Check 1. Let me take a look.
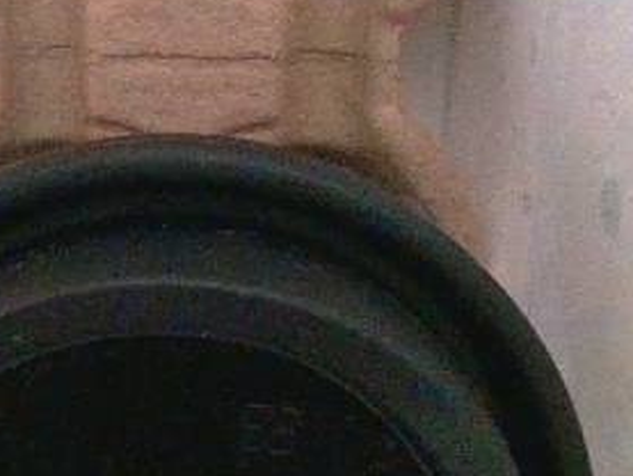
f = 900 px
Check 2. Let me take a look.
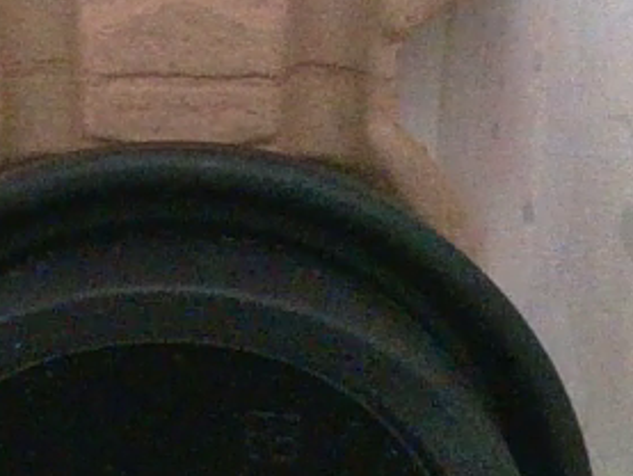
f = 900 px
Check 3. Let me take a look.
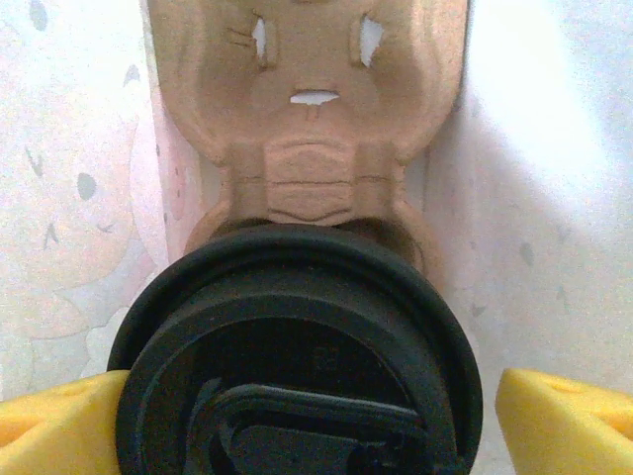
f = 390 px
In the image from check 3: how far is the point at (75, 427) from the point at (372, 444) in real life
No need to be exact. approximately 2in
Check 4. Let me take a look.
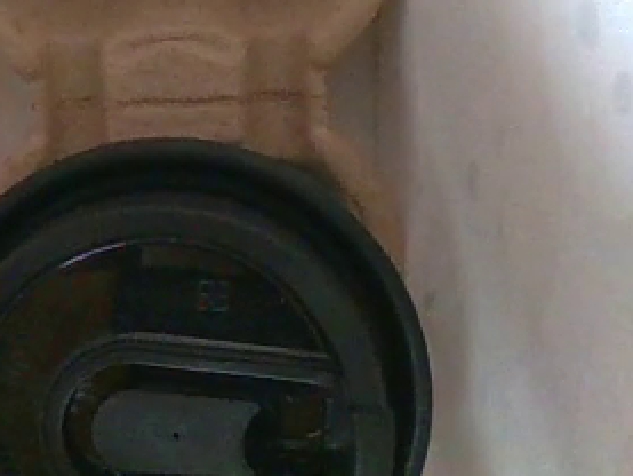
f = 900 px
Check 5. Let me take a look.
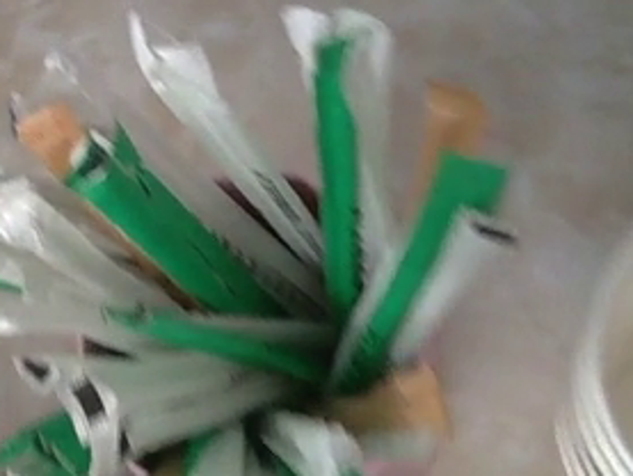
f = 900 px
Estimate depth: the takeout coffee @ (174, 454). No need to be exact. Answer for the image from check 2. approximately 3in
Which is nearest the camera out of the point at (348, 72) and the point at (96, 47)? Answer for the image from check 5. the point at (348, 72)
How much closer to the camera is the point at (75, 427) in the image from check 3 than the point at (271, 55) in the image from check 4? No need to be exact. 7in
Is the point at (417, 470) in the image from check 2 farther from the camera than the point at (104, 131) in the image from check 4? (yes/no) no
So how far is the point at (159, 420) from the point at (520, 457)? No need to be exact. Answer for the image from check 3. approximately 3in
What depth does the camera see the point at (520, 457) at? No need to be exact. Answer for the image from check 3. approximately 3in
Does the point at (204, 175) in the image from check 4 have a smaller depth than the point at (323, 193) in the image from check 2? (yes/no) no
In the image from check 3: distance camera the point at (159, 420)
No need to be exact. approximately 3in
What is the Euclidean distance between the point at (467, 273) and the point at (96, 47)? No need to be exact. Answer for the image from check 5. approximately 13in
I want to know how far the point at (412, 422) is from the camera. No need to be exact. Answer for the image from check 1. approximately 3in
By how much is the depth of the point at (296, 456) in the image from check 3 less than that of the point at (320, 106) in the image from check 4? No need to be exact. 6in
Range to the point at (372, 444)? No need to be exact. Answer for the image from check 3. approximately 3in
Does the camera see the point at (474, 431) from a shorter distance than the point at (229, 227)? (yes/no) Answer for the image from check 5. no
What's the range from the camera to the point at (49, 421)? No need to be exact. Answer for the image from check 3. approximately 3in
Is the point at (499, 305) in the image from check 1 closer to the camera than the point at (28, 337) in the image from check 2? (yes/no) no
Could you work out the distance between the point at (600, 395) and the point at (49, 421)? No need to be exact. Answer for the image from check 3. approximately 4in
